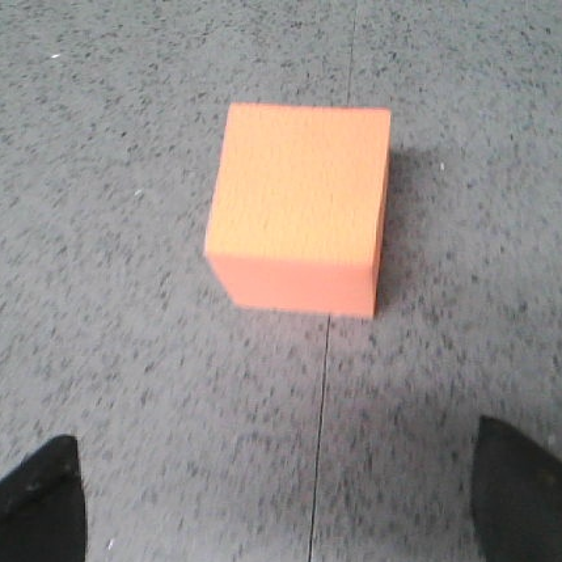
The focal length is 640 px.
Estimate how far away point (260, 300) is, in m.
0.271
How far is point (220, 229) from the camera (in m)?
0.229
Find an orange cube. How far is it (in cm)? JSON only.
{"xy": [301, 207], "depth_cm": 22.7}
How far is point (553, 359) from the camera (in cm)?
25.9
